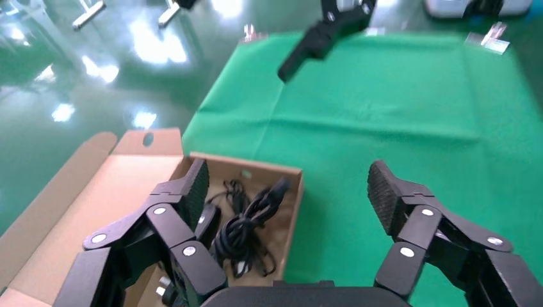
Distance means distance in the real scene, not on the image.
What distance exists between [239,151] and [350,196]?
19.4 centimetres

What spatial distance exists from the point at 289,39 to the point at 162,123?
0.354 meters

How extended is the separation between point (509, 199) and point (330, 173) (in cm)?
23.4

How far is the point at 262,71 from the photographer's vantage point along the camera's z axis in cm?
59.7

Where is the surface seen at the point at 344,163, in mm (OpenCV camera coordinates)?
(112, 10, 431)

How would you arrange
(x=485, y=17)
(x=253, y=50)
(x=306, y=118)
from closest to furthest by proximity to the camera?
(x=306, y=118) → (x=253, y=50) → (x=485, y=17)

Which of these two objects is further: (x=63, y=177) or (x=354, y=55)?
(x=354, y=55)

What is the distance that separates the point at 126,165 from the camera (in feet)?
1.519

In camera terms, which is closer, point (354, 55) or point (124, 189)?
point (124, 189)

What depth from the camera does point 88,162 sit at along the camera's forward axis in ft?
1.600

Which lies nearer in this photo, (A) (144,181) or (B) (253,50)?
(A) (144,181)

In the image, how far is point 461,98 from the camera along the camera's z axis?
1.576 ft

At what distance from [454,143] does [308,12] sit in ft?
6.686

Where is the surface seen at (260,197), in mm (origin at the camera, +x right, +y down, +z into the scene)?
(-15, 54, 366)

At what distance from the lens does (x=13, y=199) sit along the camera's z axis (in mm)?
468

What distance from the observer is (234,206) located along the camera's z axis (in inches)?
15.53

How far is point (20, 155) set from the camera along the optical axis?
0.533 metres

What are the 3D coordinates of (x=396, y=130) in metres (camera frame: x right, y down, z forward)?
(0.204, -0.043, 0.456)

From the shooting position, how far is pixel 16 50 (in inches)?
32.15

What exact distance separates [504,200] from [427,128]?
0.481 feet

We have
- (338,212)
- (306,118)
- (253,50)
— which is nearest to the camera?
(338,212)

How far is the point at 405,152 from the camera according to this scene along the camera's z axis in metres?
0.428

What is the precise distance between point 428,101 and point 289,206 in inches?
12.50
